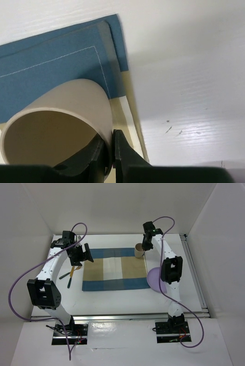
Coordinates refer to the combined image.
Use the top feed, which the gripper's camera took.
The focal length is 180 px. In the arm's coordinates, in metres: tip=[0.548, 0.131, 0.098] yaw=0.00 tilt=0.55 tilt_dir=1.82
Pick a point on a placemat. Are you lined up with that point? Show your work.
Placemat: pixel (35, 69)
Spot straight below the gripper: (123, 105)
Gap right in the image: about -0.104 m
Gap up in the image: about 0.041 m
Image right, in the arm's axes = (cos(yaw), sin(yaw)) = (cos(0.00), sin(0.00)) = (1.000, 0.000)
Image up, in the arm's axes = (-sin(yaw), cos(yaw)) = (0.000, 1.000)
Move = gap right * image right + gap up * image up = -0.104 * (1.000, 0.000) + 0.041 * (0.000, 1.000) = (-0.104, 0.041) m
New position = tip + move = (0.548, 0.131) + (-0.104, 0.041) = (0.444, 0.172) m
Distance to move = sqrt((-0.104)^2 + 0.041^2) = 0.112 m
Lined up (within 0.02 m)? 0.112 >= 0.02, so no
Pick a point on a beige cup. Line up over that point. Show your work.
Beige cup: pixel (72, 99)
Spot straight below the gripper: (123, 105)
Gap right in the image: about -0.025 m
Gap up in the image: about 0.031 m
Image right, in the arm's axes = (cos(yaw), sin(yaw)) = (cos(0.00), sin(0.00)) = (1.000, 0.000)
Image up, in the arm's axes = (-sin(yaw), cos(yaw)) = (0.000, 1.000)
Move = gap right * image right + gap up * image up = -0.025 * (1.000, 0.000) + 0.031 * (0.000, 1.000) = (-0.025, 0.031) m
New position = tip + move = (0.548, 0.131) + (-0.025, 0.031) = (0.523, 0.162) m
Distance to move = sqrt((-0.025)^2 + 0.031^2) = 0.040 m
Lined up already (within 0.02 m)? 0.040 >= 0.02, so no
